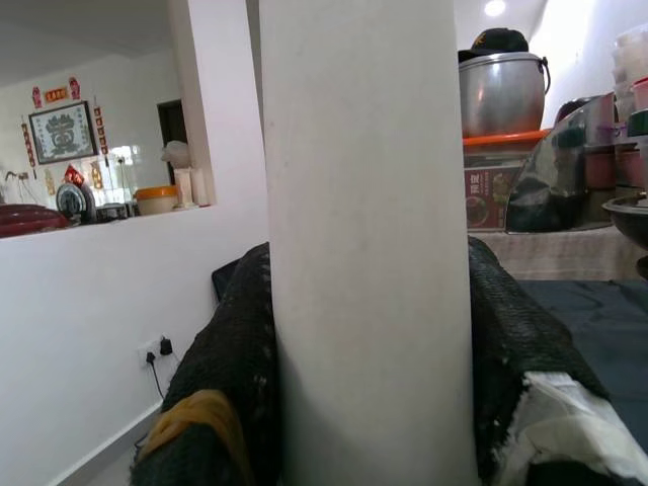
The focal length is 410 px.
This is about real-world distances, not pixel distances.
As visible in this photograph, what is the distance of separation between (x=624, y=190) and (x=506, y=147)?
0.995 ft

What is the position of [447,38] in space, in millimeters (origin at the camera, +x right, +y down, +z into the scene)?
(19, -30, 62)

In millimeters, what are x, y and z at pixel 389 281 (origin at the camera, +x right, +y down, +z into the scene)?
(9, 6, 58)

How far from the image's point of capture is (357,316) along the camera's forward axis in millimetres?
58

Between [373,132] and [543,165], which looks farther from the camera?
[543,165]

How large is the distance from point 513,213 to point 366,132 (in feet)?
3.800

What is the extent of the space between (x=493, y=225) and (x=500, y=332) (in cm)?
116.3

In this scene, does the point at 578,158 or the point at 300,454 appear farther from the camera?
the point at 578,158

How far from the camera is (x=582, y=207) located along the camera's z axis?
108.0 centimetres

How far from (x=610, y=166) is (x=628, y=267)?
0.266m

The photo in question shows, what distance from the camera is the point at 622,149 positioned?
103.8 centimetres

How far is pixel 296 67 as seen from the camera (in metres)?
0.061

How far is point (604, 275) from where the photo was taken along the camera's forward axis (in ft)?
3.377

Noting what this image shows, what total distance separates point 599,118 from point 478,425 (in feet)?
4.113

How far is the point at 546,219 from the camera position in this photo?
1077 millimetres

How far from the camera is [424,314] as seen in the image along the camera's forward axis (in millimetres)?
59

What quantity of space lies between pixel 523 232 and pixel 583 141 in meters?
0.276

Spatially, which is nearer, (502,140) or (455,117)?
(455,117)

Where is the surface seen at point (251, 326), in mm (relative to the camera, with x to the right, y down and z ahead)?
(-11, 14, 64)

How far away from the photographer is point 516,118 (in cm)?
112.7

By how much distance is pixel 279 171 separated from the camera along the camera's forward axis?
64mm
